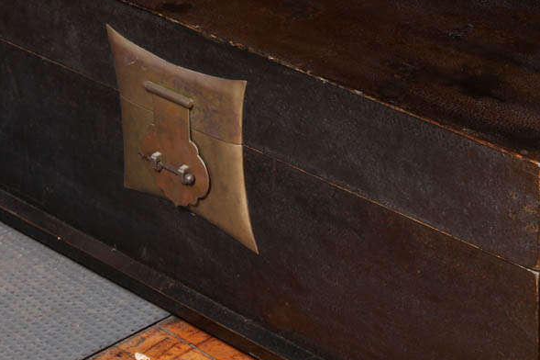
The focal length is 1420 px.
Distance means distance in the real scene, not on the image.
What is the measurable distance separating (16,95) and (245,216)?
0.50m

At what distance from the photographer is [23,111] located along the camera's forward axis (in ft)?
7.00

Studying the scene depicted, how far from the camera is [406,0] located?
1806 millimetres

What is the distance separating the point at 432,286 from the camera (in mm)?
1612

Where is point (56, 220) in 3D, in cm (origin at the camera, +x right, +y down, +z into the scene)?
(-32, 6, 219)

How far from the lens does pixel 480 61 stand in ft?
5.40

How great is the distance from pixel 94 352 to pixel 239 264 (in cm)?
26

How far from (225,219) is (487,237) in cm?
44

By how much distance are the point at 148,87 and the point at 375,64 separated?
0.35 meters

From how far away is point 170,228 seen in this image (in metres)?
1.97

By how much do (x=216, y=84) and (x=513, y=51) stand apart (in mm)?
370

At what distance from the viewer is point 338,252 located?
170cm

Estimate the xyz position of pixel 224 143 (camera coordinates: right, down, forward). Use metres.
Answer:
(-0.06, -0.05, 1.79)

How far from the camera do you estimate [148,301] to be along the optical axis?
208 centimetres

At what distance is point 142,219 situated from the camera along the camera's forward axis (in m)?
2.01

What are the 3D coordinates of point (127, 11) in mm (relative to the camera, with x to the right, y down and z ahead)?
(-183, -217, 1850)

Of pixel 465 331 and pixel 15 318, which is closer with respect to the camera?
pixel 465 331

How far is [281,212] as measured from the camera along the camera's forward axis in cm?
176

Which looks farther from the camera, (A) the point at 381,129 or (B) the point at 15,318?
(B) the point at 15,318

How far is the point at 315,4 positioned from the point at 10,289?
2.20 feet
